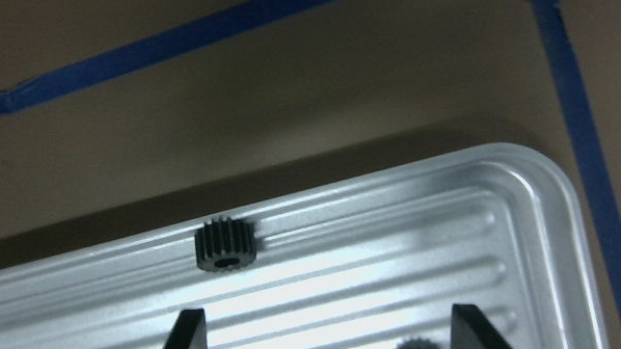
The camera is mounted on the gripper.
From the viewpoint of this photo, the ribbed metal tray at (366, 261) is 18 centimeters away.
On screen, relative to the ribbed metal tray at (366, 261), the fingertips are lower.
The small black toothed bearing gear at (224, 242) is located 4 centimeters from the end effector's fingertips.
